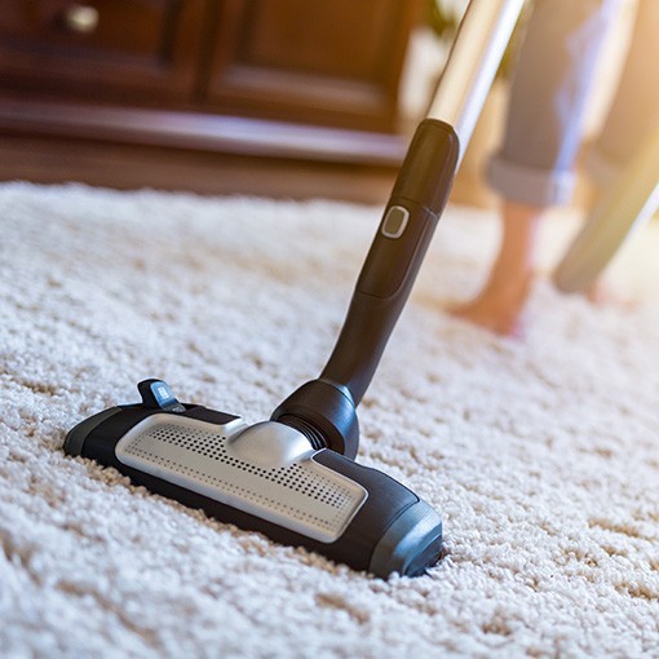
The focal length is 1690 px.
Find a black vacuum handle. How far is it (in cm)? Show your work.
Location: (396, 256)
Opposite edges: (344, 385), (445, 124)
Size in the image = √((445 - 344)² + (385 - 124)²) = 280 px
Actual size ≈ 21.6 cm
Distance = focal length × actual size / size in the image = 1690 × 21.6 / 280 = 130.4 cm
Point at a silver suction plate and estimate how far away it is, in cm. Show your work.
Location: (244, 478)
Opposite edges: (125, 434), (358, 509)
Size in the image = √((358 - 125)² + (509 - 434)²) = 245 px
Actual size ≈ 17.0 cm
Distance = focal length × actual size / size in the image = 1690 × 17.0 / 245 = 117.3 cm
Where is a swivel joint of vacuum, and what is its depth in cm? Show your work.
Location: (322, 416)
Opposite edges: (290, 396), (358, 439)
Size in the image = √((358 - 290)² + (439 - 396)²) = 80 px
Actual size ≈ 6.0 cm
Distance = focal length × actual size / size in the image = 1690 × 6.0 / 80 = 126.8 cm
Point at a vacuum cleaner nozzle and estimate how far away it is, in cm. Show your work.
Location: (264, 481)
Opposite edges: (88, 419), (439, 545)
Size in the image = √((439 - 88)² + (545 - 419)²) = 373 px
Actual size ≈ 26.1 cm
Distance = focal length × actual size / size in the image = 1690 × 26.1 / 373 = 118.3 cm
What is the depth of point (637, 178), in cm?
159.4
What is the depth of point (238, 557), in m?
1.138
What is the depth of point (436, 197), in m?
1.313
